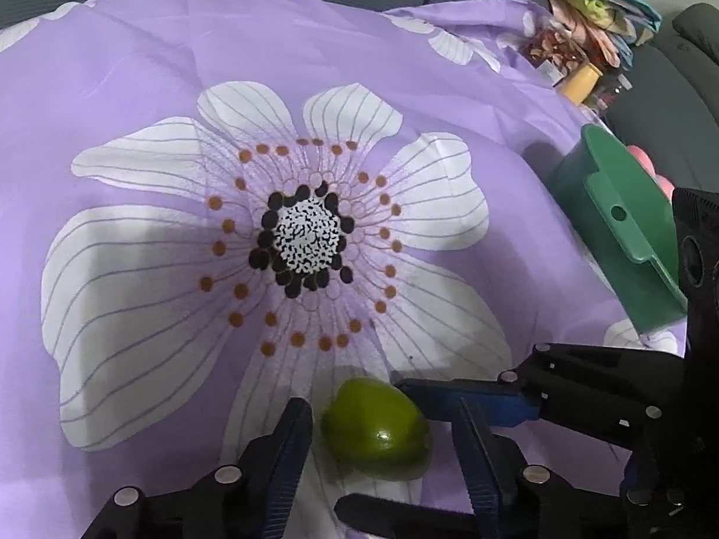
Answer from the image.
How much is the width of the green oval fruit at (x=376, y=429)? (in m) Leave out the unit.
0.039
Check which of the green oval fruit at (x=376, y=429) and the green plastic bin at (x=621, y=239) is farther from the camera.
green plastic bin
Please give distance of the green oval fruit at (x=376, y=429) from the green plastic bin at (x=621, y=239). (in m) Leave out the unit.
0.188
